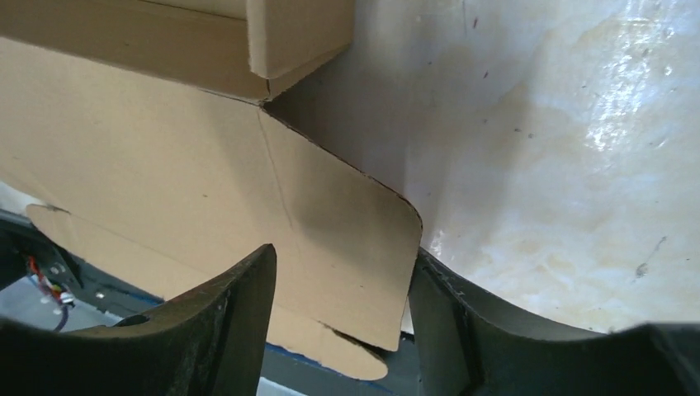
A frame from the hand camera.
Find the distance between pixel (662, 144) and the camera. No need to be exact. 5 in
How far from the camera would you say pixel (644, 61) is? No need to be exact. 4 in
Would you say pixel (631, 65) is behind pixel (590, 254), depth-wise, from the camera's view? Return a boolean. False
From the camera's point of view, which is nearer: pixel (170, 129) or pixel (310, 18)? Pixel (310, 18)
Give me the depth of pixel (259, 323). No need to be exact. 5 in
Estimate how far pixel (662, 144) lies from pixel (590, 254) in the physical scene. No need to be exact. 2 in
